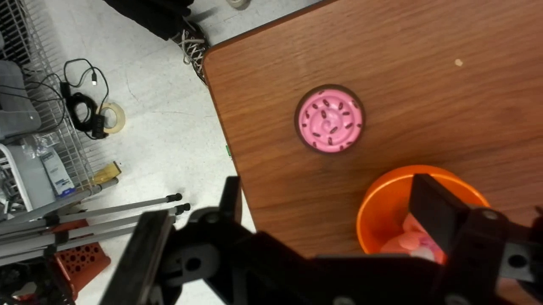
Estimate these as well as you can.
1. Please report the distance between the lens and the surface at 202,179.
113.7cm
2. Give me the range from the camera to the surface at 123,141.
117.4cm
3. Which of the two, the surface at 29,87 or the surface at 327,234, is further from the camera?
The surface at 29,87
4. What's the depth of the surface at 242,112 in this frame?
26.7cm
